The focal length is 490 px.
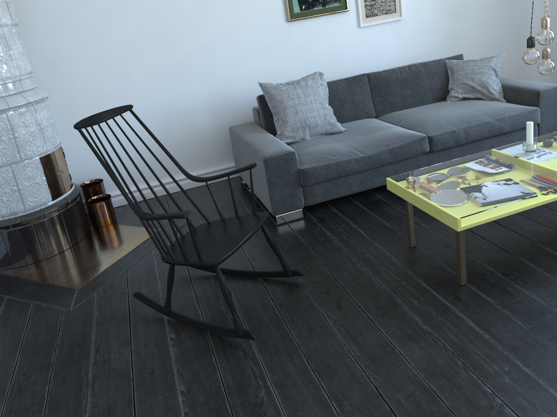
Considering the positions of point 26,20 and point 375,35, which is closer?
point 26,20

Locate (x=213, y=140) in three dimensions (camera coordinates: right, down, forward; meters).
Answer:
(-0.55, -0.57, 4.09)

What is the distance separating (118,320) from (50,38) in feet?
7.15

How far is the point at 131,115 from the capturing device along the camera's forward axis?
3812 millimetres

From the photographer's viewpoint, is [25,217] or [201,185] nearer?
[25,217]

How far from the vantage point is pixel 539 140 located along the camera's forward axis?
1150 centimetres

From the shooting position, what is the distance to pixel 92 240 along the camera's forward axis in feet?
11.4

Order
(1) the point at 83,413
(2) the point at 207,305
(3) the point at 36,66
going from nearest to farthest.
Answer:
(1) the point at 83,413 → (2) the point at 207,305 → (3) the point at 36,66

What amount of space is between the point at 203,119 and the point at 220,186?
0.58 meters

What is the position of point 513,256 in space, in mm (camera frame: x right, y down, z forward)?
(1189, 237, 2539)

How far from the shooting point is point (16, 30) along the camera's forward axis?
3029mm

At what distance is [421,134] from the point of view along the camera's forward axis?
3358 mm

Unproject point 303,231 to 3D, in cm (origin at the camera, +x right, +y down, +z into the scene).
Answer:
(16, 14, 313)

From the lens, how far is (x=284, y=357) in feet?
6.98

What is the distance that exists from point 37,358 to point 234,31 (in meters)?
2.68

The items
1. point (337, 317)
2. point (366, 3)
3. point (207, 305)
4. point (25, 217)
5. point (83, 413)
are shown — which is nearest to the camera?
point (83, 413)

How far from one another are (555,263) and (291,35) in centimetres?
262

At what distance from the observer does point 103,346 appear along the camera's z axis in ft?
7.79

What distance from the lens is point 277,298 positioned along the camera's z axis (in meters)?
2.52

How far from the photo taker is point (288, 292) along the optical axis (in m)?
2.55

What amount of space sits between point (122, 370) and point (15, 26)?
89.3 inches

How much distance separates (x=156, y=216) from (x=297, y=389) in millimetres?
911

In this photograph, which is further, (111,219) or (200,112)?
(200,112)
